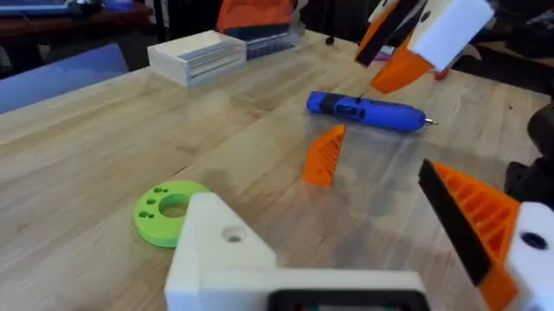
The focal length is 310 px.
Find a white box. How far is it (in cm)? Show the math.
Position in the image: (202, 55)
Edges: (153, 70), (245, 46)
Apparent span = √((245 − 153)² + (70 − 46)²) = 95 px
Real span ≈ 20.9 cm
Depth = focal length × real span / apparent span = 310 × 20.9 / 95 = 68.2 cm
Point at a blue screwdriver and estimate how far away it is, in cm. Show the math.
Position in the image: (393, 116)
Edges: (369, 125), (374, 100)
Apparent span = √((374 − 369)² + (125 − 100)²) = 25 px
Real span ≈ 4.3 cm
Depth = focal length × real span / apparent span = 310 × 4.3 / 25 = 53.3 cm
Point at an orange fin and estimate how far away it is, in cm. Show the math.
Position in the image: (322, 159)
Edges: (309, 149), (338, 156)
Apparent span = √((338 − 309)² + (156 − 149)²) = 30 px
Real span ≈ 3.7 cm
Depth = focal length × real span / apparent span = 310 × 3.7 / 30 = 38.2 cm
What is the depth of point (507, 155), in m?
0.522
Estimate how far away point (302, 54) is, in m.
0.830
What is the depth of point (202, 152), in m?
0.464
